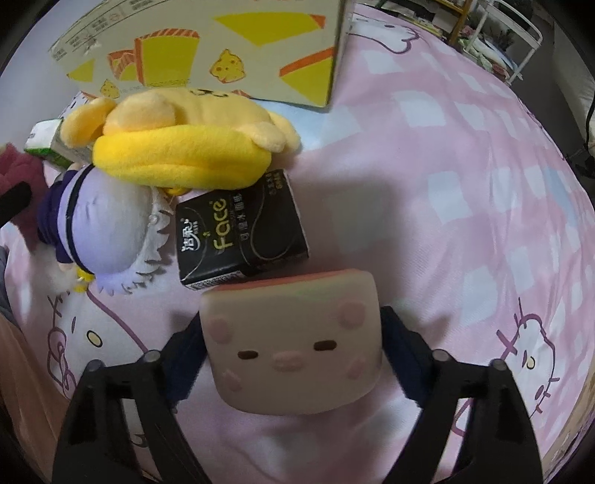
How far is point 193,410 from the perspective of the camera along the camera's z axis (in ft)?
0.344

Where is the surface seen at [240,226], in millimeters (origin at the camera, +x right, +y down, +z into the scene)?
(-26, -9, 104)

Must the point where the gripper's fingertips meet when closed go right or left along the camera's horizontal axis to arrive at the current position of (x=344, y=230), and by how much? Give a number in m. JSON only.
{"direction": "right", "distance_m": 0.025}

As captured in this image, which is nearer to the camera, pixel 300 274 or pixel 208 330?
pixel 208 330

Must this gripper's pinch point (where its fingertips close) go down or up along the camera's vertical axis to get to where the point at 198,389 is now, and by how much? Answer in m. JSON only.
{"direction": "down", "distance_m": 0.048}

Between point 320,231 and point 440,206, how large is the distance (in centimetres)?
7.9

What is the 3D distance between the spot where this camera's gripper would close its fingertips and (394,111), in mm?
148

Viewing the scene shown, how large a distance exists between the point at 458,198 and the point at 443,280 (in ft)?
0.185

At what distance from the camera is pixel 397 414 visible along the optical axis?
0.335 ft

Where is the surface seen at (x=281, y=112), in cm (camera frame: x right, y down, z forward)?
(-1.0, -8.9, 13.3)

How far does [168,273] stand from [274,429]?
4.38 inches

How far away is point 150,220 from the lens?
98 mm

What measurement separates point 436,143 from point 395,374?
0.479 ft

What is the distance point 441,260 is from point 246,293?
11.0 cm

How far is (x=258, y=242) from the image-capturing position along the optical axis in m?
0.101

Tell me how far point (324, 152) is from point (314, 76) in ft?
0.155

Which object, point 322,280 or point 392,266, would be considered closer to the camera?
point 322,280

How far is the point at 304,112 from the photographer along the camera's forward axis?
0.437 feet

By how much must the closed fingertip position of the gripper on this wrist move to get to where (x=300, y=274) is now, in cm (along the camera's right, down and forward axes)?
(0.1, -2.3, -1.2)

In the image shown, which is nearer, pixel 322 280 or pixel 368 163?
pixel 322 280

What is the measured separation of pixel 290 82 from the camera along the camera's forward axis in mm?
111

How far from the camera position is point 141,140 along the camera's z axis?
57 millimetres

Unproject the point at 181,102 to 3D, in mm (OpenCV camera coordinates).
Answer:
(-41, -52, 63)

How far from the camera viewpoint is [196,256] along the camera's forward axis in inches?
4.03

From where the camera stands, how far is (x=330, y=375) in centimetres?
7.0
